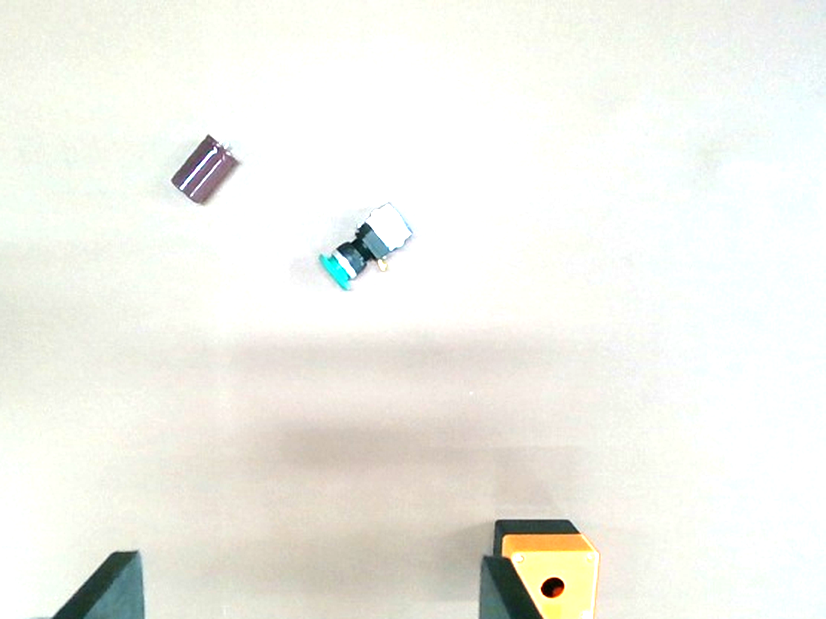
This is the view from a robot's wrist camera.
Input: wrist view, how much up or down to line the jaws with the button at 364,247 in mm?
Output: Up 116 millimetres
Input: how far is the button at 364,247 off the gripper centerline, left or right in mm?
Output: Right 23 millimetres
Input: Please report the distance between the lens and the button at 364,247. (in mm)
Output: About 492 millimetres
